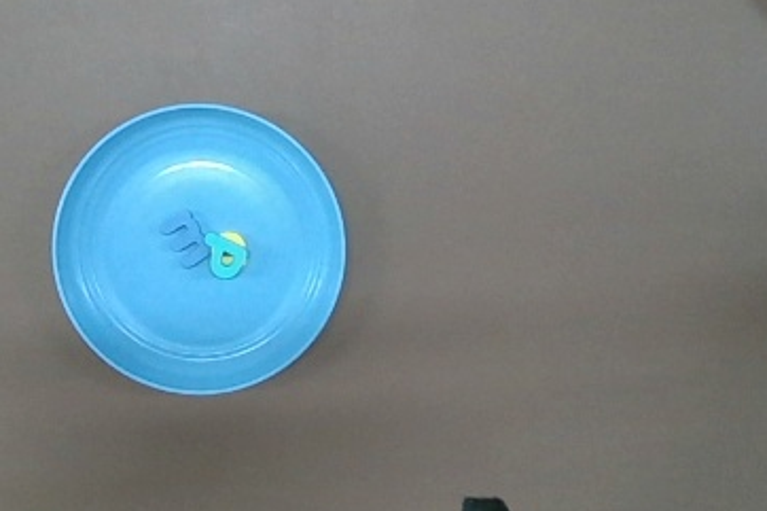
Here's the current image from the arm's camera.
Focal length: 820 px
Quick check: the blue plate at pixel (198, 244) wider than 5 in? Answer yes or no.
yes
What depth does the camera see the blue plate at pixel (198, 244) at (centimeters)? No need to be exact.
57
